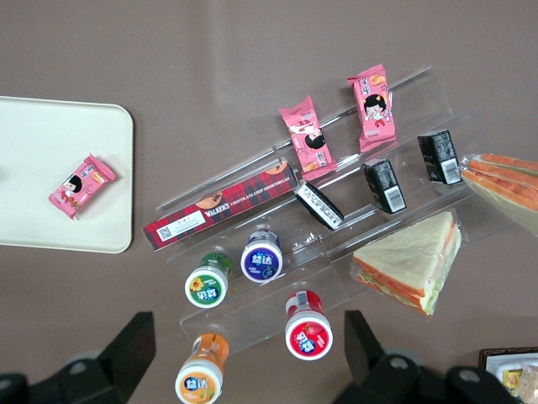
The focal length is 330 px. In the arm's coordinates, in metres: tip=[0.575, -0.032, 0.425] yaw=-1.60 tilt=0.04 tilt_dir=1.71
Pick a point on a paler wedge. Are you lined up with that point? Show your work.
Paler wedge: at (410, 261)
Going straight down, the gripper lands at: (276, 201)
Gap right in the image ~ 0.158 m
Gap up in the image ~ -0.046 m
Image right, in the arm's axes = (cos(yaw), sin(yaw)) = (cos(-1.60), sin(-1.60)) = (-0.029, -1.000)
Image up, in the arm's axes = (-sin(yaw), cos(yaw)) = (1.000, -0.029)
Move = gap right * image right + gap up * image up = 0.158 * (-0.029, -1.000) + (-0.046) * (1.000, -0.029) = (-0.051, -0.157) m
New position = tip + move = (0.575, -0.032) + (-0.051, -0.157) = (0.524, -0.189) m
Distance to move = sqrt((-0.051)**2 + (-0.157)**2) = 0.165 m
Lined up (within 0.02 m)? 0.165 >= 0.02, so no
